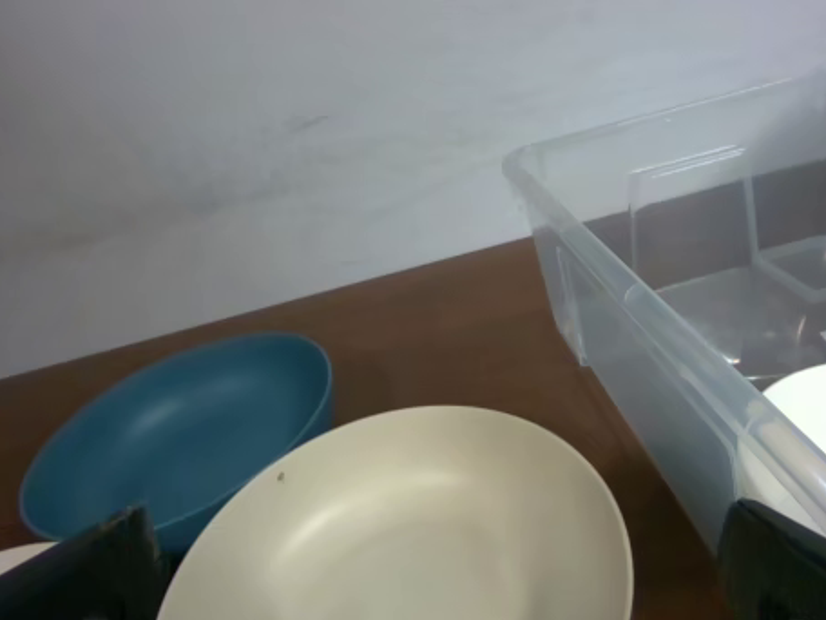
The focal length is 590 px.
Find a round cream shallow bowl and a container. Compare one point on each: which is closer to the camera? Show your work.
Round cream shallow bowl: pixel (426, 537), depth ≈ 31.5 cm
Container: pixel (767, 216), depth ≈ 46.2 cm
Comparison: 31.5 < 46.2
Answer: round cream shallow bowl
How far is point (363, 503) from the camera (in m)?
0.33
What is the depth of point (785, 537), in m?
0.08
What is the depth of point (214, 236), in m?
0.59
